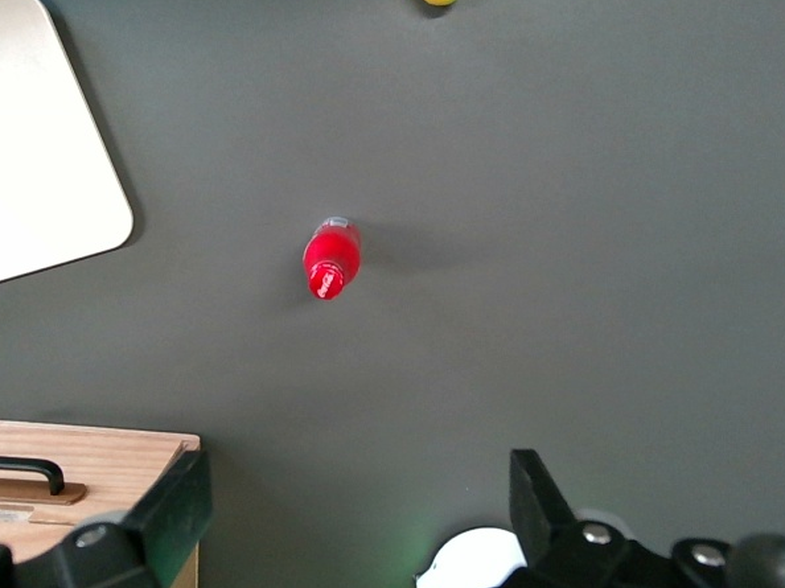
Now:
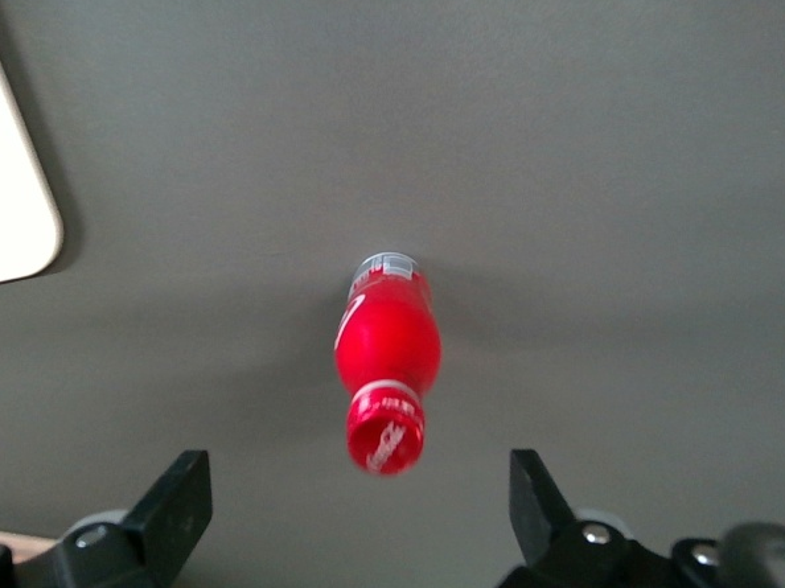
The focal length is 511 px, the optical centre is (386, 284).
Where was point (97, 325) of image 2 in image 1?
[155, 278]
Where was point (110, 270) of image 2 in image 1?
[162, 241]
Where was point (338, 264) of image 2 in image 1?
[304, 227]
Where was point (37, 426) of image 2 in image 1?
[118, 348]
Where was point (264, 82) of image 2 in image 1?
[251, 120]
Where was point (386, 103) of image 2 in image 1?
[324, 128]
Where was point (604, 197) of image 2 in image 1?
[459, 174]
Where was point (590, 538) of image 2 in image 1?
on the gripper
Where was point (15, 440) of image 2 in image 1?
[104, 360]
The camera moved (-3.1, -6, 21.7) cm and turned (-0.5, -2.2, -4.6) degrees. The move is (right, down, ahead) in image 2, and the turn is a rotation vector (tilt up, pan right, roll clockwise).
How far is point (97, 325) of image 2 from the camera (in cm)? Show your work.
Same point in image 1: (155, 278)
Lens distortion: small
With the camera's turn undone = (155, 278) rotated by (0.5, 2.2, 4.6) degrees = (180, 256)
Shift in x = 180 - 97 = 83 px
Pixels from centre = 180 - 386 = -206 px
Depth = (focal length * move right - pixels from centre * move ahead) / shift = (511 * (-3.1) - (-206) * 21.7) / 83 = (-1584.1 - (-4470.2)) / 83 = 2886.1 / 83 = 34.8 cm
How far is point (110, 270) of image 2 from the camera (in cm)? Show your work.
Same point in image 1: (162, 241)
Lens distortion: small
With the camera's turn undone = (162, 241) rotated by (0.5, 2.2, 4.6) degrees = (189, 220)
Shift in x = 189 - 110 = 79 px
Pixels from centre = 189 - 386 = -197 px
Depth = (focal length * move right - pixels from centre * move ahead) / shift = (511 * (-3.1) - (-197) * 21.7) / 79 = (-1584.1 - (-4274.9)) / 79 = 2690.8 / 79 = 34.1 cm
